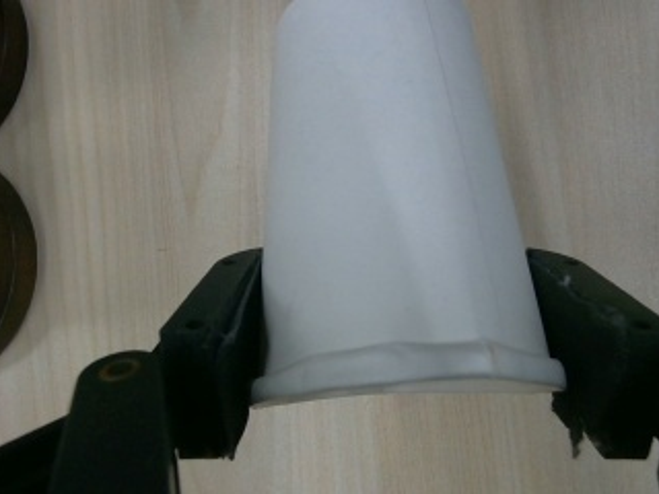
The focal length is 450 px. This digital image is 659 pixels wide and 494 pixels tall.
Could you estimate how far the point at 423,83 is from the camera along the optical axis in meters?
0.08

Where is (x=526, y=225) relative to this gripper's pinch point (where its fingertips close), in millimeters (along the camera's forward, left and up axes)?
(50, -57, 16)

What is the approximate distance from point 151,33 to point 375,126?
171 millimetres

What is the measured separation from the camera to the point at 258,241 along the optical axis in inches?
7.30

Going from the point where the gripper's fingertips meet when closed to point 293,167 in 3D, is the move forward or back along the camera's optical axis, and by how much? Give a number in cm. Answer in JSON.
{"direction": "back", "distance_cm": 3.2}

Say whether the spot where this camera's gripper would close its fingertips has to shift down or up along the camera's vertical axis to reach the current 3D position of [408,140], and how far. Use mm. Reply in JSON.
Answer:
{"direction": "up", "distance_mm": 25}

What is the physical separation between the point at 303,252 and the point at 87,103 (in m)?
0.18

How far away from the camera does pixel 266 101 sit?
0.618ft

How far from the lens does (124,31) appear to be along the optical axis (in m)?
0.20

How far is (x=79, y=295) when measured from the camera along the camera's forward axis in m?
0.20

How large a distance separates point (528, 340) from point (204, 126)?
165mm

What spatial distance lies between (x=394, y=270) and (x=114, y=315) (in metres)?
0.17

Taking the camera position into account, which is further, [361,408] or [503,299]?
[361,408]

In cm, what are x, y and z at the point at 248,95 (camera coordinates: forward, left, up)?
(19.0, 3.4, 6.4)

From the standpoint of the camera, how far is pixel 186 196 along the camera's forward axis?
19.4cm

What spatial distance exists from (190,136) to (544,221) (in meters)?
0.15

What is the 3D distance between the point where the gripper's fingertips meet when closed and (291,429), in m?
0.10

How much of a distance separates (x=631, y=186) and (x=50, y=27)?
25.8 cm

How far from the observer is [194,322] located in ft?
0.23

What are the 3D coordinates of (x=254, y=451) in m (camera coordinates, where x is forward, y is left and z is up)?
(0.180, 0.030, -0.082)

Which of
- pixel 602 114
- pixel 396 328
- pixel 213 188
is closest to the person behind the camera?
pixel 396 328

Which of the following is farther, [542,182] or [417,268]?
[542,182]

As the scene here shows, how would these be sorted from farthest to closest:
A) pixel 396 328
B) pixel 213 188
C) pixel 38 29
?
pixel 38 29
pixel 213 188
pixel 396 328

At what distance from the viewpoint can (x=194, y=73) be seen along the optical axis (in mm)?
196

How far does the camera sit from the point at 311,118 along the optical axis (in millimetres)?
80

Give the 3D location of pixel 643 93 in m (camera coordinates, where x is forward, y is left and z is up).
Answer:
(0.156, -0.116, 0.057)
